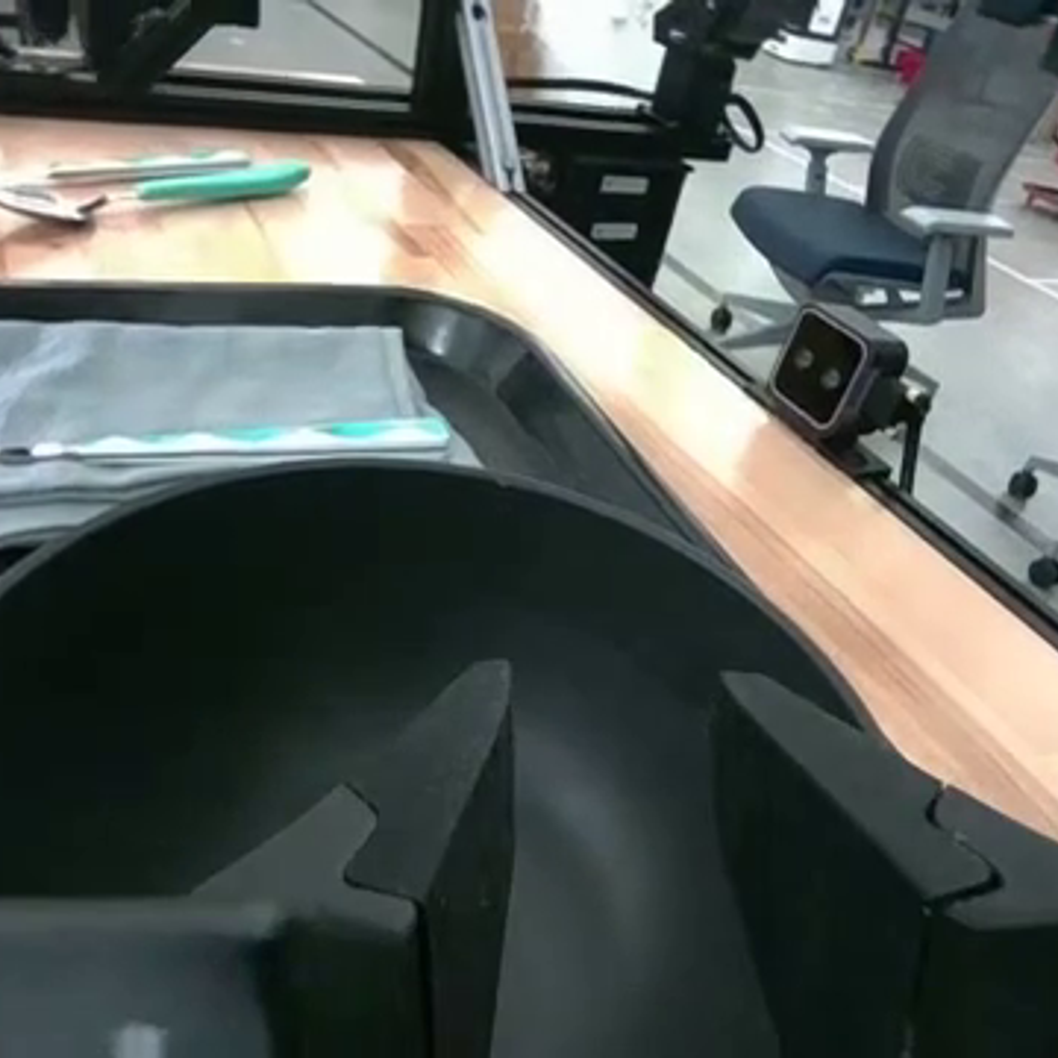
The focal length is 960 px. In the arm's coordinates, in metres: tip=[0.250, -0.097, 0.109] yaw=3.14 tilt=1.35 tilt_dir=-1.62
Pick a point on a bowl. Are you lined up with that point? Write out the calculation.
Bowl: pixel (318, 677)
Spot straight below the gripper: below the image
Gap right in the image ≈ -0.043 m
Gap up in the image ≈ 0.075 m
Image right, in the arm's axes = (cos(yaw), sin(yaw)) = (cos(3.14), sin(3.14)) = (-1.000, 0.002)
Image up, in the arm's axes = (-sin(yaw), cos(yaw)) = (-0.002, -1.000)
Move = gap right * image right + gap up * image up = -0.043 * (-1.000, 0.002) + 0.075 * (-0.002, -1.000) = (0.043, -0.075) m
New position = tip + move = (0.250, -0.097) + (0.043, -0.075) = (0.293, -0.172) m
Distance to move = sqrt(0.043^2 + (-0.075)^2) = 0.086 m
Lined up (within 0.02 m)? 0.086 >= 0.02, so no
